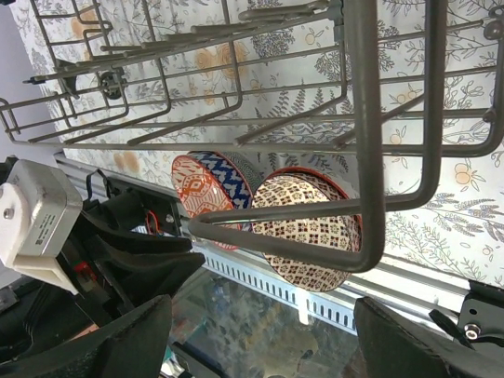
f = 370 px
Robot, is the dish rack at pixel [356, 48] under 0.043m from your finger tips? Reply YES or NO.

NO

